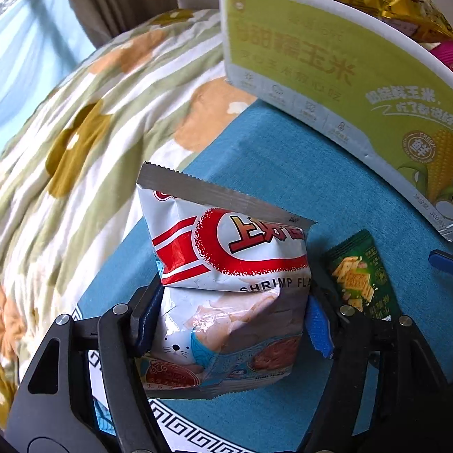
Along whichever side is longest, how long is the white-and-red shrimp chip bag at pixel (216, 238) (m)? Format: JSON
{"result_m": 0.072}
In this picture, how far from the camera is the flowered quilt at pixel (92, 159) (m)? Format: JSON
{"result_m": 0.386}
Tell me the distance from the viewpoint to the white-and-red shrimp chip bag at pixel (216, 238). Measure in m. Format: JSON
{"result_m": 0.084}
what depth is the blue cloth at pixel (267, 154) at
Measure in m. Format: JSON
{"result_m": 0.185}
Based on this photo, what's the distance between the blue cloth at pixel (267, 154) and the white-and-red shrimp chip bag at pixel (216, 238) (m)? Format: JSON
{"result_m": 0.123}
